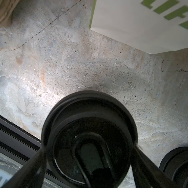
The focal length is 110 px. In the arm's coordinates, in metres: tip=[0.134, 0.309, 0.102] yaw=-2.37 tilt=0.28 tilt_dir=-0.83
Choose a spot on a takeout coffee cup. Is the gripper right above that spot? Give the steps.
Takeout coffee cup: pixel (88, 117)
Going straight down, the gripper lands at: (87, 153)
Error right in the image ≈ 0.000 m
Error up in the image ≈ 0.036 m
Image right, in the arm's axes = (cos(yaw), sin(yaw)) = (cos(-2.37), sin(-2.37)) = (-0.717, -0.697)
Image up, in the arm's axes = (-sin(yaw), cos(yaw)) = (0.697, -0.717)
Move = error right × image right + error up × image up = 0.000 × (-0.717, -0.697) + 0.036 × (0.697, -0.717) = (0.025, -0.026) m
New position = tip + move = (0.134, 0.309) + (0.025, -0.026) = (0.159, 0.283) m
Distance to move = √(0.025² + (-0.026)²) = 0.036 m
Lined up (within 0.02 m)? 0.036 ≥ 0.02, so no
